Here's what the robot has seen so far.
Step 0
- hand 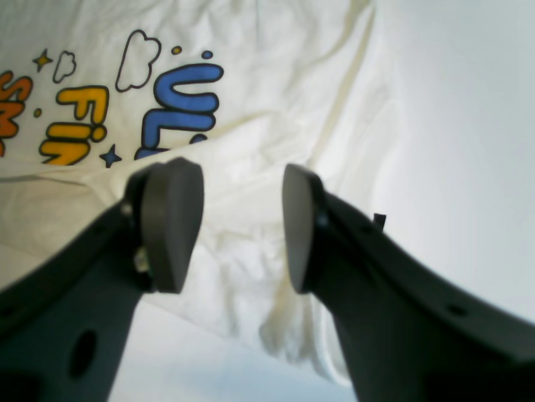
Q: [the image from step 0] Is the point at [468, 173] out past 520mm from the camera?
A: nope
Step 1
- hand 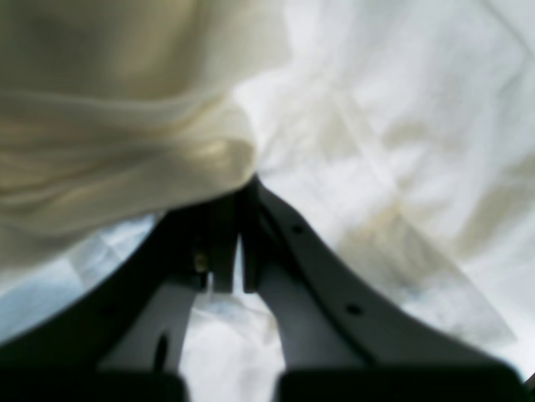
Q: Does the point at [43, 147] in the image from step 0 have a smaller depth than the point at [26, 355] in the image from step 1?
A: nope
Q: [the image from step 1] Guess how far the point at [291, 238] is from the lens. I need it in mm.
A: 81mm
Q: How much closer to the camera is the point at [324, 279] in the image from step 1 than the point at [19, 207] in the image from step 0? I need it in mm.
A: 218mm
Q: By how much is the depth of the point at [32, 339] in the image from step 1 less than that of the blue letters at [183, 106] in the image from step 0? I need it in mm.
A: 226mm
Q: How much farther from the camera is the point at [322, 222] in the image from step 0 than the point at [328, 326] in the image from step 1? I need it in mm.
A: 26mm
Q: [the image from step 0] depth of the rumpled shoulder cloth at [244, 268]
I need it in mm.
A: 230mm
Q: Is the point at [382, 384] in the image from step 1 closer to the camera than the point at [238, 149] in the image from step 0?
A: yep
